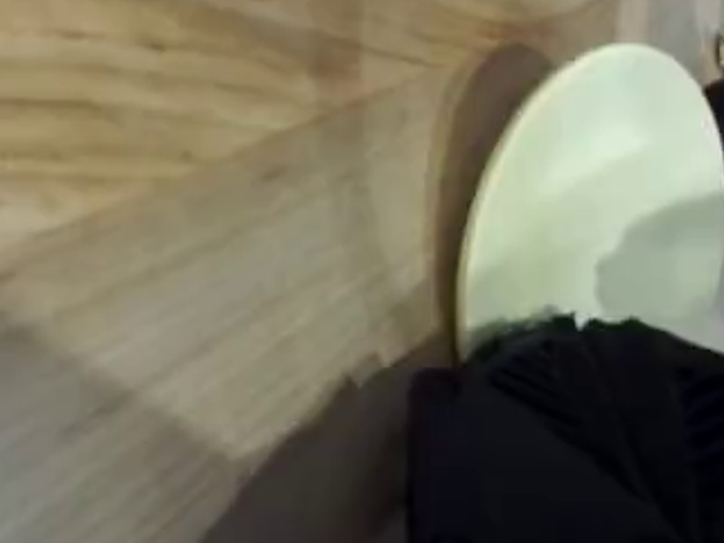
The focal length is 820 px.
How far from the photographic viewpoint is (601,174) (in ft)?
0.67

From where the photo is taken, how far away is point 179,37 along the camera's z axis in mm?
122

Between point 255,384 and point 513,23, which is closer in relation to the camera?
point 255,384

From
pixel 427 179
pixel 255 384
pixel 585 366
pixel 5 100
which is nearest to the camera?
pixel 5 100

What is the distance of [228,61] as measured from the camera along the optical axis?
131 mm

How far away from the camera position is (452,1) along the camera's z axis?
189 millimetres

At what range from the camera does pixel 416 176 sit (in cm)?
17.7

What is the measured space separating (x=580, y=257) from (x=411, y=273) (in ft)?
0.16

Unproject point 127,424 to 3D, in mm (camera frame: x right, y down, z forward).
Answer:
(-32, 21, 115)

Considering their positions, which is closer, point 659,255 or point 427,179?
point 427,179

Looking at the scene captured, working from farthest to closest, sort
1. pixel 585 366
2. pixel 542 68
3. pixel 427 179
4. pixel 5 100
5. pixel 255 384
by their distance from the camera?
pixel 542 68
pixel 427 179
pixel 585 366
pixel 255 384
pixel 5 100

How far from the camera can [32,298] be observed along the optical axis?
0.10 metres

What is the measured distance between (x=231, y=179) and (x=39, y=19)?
0.123 feet

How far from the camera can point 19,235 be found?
0.10 metres

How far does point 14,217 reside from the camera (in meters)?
0.10

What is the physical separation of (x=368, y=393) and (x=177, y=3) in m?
0.08

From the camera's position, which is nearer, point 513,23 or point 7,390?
point 7,390

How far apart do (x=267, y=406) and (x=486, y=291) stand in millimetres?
70

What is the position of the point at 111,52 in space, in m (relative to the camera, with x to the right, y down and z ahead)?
(-0.034, -0.030, 0.113)

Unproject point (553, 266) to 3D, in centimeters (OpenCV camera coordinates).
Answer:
(4.8, -0.1, 20.2)

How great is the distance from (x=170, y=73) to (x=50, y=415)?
5.1 centimetres

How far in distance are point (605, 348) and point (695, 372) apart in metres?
0.02

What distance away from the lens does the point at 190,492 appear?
0.12m
